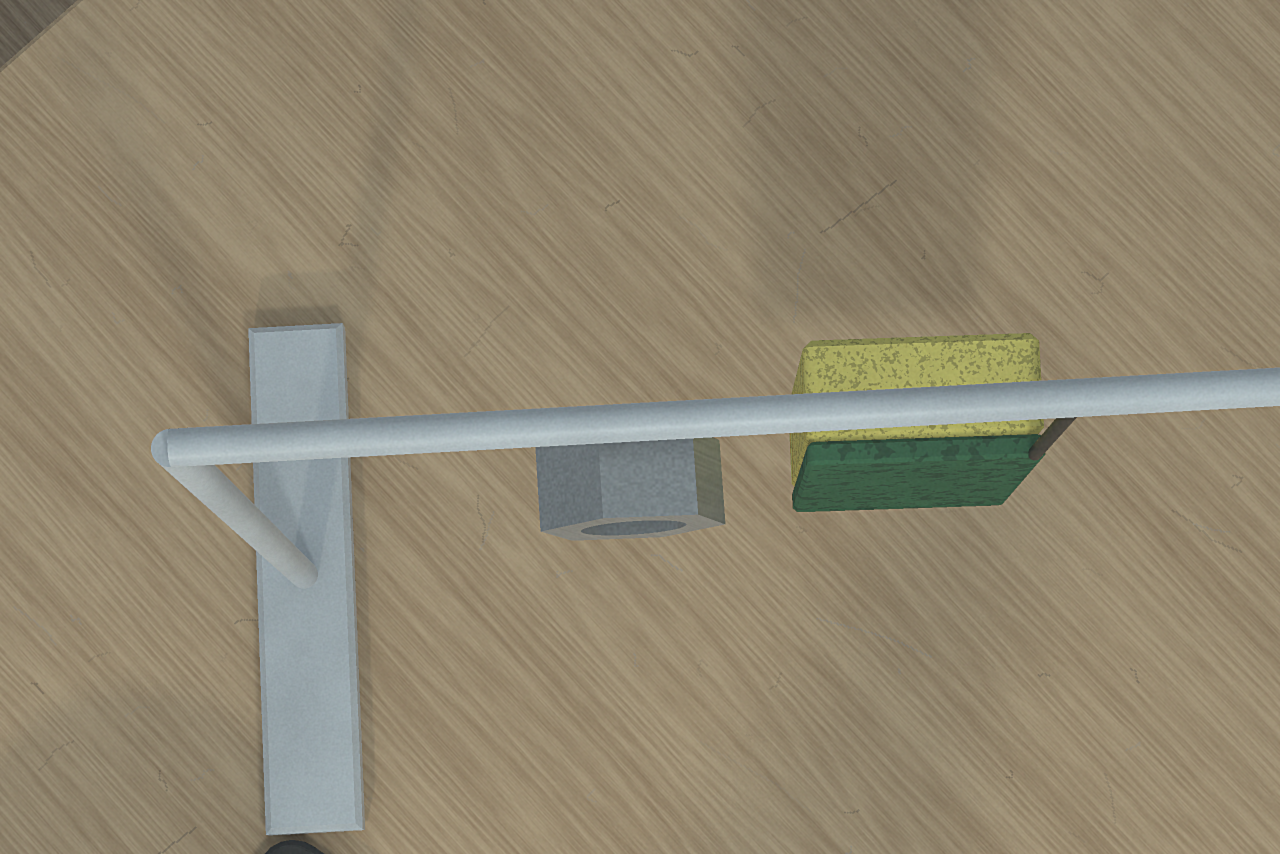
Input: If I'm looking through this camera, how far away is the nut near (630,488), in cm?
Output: 65.5cm.
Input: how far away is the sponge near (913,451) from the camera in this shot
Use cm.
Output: 72.9cm.
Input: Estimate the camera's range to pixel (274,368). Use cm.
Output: 91.1cm.
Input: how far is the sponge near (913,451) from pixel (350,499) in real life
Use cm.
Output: 24.2cm.
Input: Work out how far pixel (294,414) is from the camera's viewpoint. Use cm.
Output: 90.9cm.
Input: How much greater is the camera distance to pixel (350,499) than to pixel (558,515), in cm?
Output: 24.5cm.
